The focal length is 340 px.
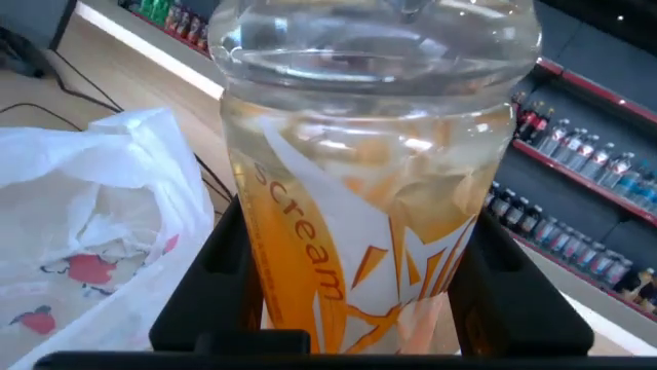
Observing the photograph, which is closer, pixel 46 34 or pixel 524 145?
pixel 46 34

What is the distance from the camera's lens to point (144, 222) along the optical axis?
369 millimetres

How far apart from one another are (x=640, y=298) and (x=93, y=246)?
2.00 meters

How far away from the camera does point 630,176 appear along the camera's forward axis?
4.786ft

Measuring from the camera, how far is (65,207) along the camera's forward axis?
341 mm

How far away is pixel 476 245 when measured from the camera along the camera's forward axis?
9.0 cm

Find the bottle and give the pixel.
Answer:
[371,163]

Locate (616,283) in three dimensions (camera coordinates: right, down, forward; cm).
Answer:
(128.9, 43.8, 150.4)

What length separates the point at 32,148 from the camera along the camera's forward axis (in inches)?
12.50

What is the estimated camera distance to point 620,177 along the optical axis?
1467mm

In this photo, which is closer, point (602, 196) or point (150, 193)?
point (150, 193)

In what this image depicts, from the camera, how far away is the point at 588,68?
158.5cm

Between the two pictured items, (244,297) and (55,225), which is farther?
(55,225)

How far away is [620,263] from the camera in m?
1.50

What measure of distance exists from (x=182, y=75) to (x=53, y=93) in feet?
1.02

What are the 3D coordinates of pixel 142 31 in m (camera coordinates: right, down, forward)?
(-0.277, -0.228, 0.491)

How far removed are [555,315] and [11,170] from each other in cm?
41.6

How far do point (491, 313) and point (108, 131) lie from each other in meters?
0.39
